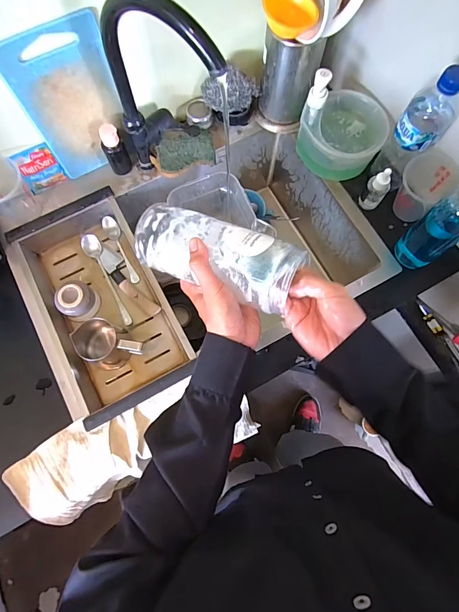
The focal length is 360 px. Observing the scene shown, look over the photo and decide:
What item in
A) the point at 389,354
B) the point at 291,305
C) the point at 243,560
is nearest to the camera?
the point at 243,560

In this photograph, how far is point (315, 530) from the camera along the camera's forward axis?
0.35 m

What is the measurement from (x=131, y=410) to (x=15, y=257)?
1.124ft

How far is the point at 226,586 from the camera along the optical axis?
267 millimetres

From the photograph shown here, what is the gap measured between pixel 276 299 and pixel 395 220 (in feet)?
1.28

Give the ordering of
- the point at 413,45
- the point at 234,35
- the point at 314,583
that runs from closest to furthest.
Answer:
the point at 314,583 → the point at 413,45 → the point at 234,35

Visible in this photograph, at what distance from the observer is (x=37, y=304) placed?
0.60 metres

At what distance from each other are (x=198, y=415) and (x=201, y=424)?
1.0 centimetres

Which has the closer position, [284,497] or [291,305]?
[291,305]

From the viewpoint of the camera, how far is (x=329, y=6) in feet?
1.52

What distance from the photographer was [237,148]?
0.73 metres

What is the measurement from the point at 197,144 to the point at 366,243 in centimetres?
36.0

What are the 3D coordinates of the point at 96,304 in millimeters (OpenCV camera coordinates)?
(-245, -2, 657)

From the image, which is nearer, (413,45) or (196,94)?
(413,45)

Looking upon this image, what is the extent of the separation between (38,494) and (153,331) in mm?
298

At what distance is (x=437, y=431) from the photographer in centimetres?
33.3

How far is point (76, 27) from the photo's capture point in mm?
467

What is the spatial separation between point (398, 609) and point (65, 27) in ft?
2.25

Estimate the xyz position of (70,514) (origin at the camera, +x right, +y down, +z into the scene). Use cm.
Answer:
(-25.3, 33.2, 56.8)

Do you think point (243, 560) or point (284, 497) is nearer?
point (243, 560)

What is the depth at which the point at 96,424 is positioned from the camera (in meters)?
0.55

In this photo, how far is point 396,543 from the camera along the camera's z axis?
11.74 inches

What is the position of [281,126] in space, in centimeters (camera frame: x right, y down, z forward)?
(10.3, -35.5, 70.6)
